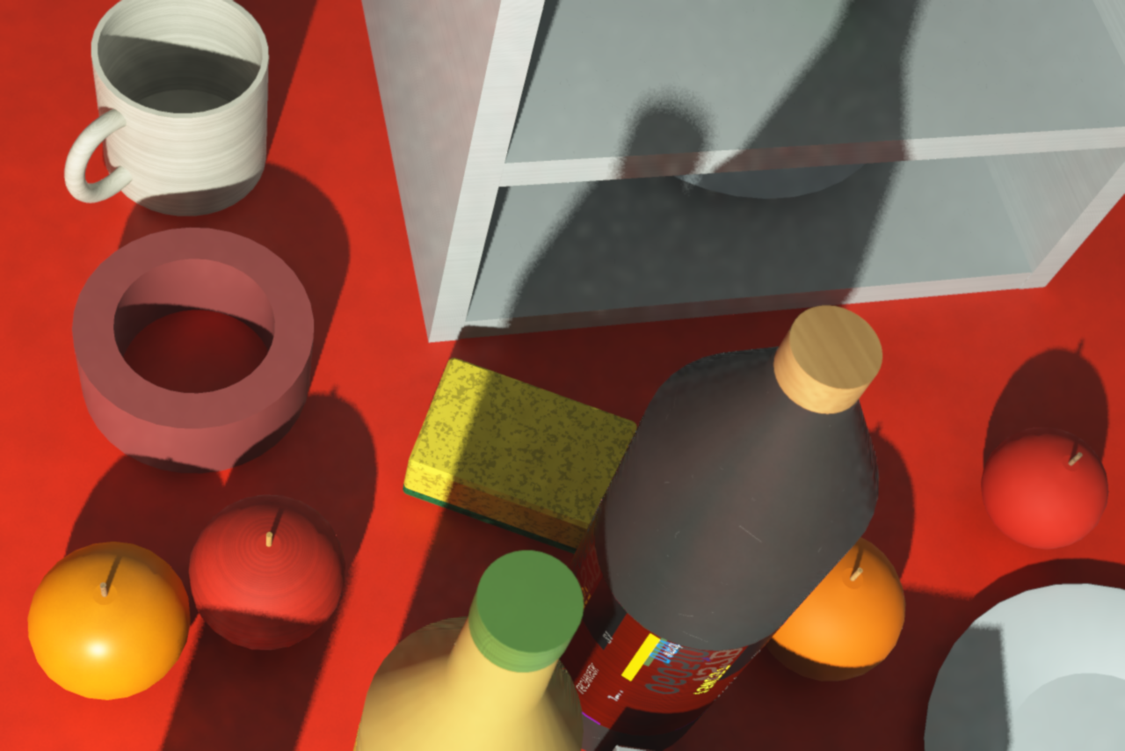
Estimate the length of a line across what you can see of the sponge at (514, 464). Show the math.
Real size ≈ 7.2 cm
Edges: (493, 524), (542, 389)
Size in pixels = √((542 − 493)² + (524 − 389)²) = 144 px
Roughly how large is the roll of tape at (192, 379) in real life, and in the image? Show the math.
Real size ≈ 12.2 cm
Edges: (192, 228), (192, 472)
Size in pixels = 472 − 228 = 244 px
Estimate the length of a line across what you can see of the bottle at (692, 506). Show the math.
Real size ≈ 8.5 cm
Edges: (627, 448), (801, 603)
Size in pixels = √((801 − 627)² + (603 − 448)²) = 233 px
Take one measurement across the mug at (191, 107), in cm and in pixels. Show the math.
Real size ≈ 8.4 cm
Edges: (98, 105), (266, 109)
Size in pixels = √((266 − 98)² + (109 − 105)²) = 168 px
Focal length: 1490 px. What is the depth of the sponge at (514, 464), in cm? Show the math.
Distance = focal length × real size ÷ size in pixels = 1490 × 7.2 ÷ 144 = 74.5 cm
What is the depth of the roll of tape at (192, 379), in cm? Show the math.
Distance = focal length × real size ÷ size in pixels = 1490 × 12.2 ÷ 244 = 74.5 cm
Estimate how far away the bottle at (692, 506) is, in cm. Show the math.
Distance = focal length × real size ÷ size in pixels = 1490 × 8.5 ÷ 233 = 54.4 cm
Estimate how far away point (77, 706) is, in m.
0.671
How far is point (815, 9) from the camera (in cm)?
75.6
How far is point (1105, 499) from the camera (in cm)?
77.1
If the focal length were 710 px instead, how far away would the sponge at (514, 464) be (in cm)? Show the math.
Distance = focal length × real size ÷ size in pixels = 710 × 7.2 ÷ 144 = 35.5 cm
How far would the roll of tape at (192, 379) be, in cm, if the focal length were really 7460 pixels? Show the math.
Distance = focal length × real size ÷ size in pixels = 7460 × 12.2 ÷ 244 = 373.0 cm
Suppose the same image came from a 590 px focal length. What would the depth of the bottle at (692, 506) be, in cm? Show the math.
Distance = focal length × real size ÷ size in pixels = 590 × 8.5 ÷ 233 = 21.5 cm
